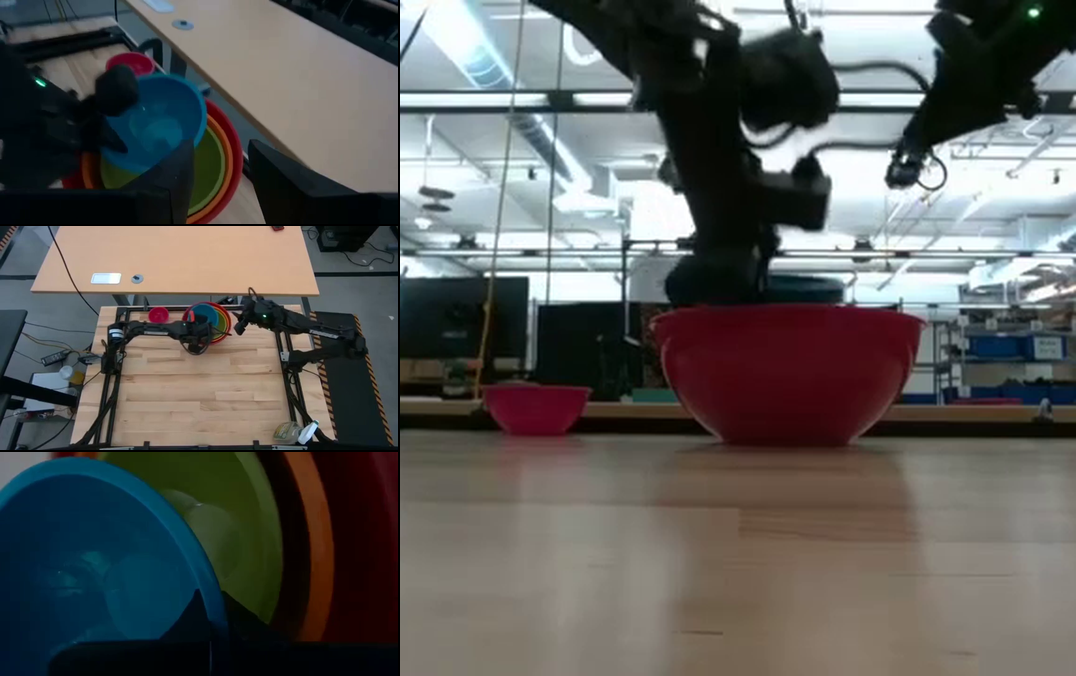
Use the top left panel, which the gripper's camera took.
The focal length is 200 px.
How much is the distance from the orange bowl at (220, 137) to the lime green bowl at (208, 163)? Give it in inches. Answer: About 1.9 in.
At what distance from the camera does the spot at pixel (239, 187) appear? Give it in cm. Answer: About 38.5 cm.
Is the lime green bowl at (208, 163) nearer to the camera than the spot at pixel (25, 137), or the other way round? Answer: The spot at pixel (25, 137).
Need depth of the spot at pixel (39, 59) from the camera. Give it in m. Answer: About 0.543 m.
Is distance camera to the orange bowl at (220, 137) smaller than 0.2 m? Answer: No.
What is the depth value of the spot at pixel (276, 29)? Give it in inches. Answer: About 33.6 in.
